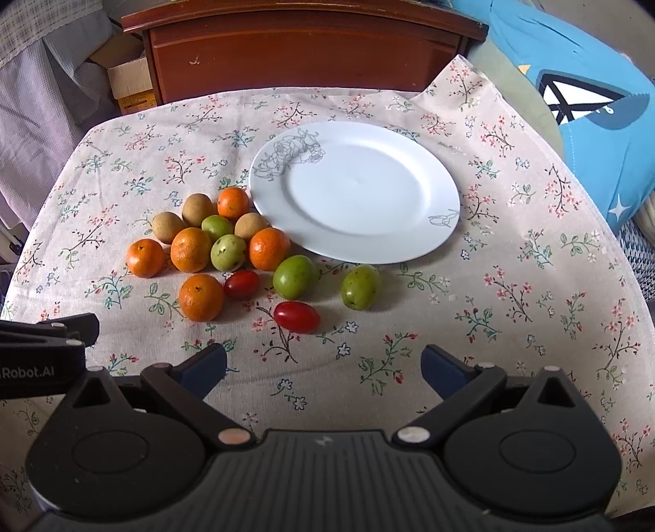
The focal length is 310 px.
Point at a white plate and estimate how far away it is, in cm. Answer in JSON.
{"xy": [351, 191], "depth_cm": 28.5}
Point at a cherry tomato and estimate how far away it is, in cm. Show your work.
Pixel: (294, 316)
Opposite edges: (274, 311), (319, 323)
Span in the image = √((319 - 274)² + (323 - 311)²) = 47 px
True span ≈ 3.2 cm
Distance from the camera = focal length · true span / span in the image = 310 · 3.2 / 47 = 21.1 cm
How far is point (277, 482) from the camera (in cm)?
4.4
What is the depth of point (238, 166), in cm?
30.0
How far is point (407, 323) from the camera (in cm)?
22.0
